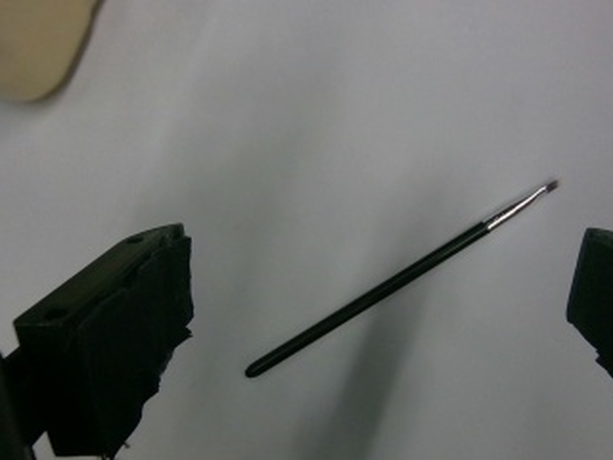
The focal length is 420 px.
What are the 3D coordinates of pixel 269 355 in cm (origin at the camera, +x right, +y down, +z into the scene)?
(-1.5, 5.2, 17.5)

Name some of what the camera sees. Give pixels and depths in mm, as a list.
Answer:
- thin black paintbrush [395, 282]: 170 mm

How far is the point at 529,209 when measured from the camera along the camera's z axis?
168 millimetres

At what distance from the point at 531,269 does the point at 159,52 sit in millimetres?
190

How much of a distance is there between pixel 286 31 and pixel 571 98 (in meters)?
0.129

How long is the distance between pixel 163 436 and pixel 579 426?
0.171m

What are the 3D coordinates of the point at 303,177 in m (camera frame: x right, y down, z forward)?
(-0.001, -0.023, 0.182)

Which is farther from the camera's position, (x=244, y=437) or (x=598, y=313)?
(x=244, y=437)

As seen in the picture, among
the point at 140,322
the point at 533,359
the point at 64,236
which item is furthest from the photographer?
the point at 64,236

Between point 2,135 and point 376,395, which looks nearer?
point 376,395

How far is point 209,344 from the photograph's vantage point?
18.0 centimetres

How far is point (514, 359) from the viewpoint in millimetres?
163

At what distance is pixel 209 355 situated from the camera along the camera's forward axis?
0.179 m

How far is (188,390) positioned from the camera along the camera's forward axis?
17.9cm

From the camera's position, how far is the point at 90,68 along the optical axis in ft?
0.654

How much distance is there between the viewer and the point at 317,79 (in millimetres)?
185

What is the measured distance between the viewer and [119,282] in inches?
2.82
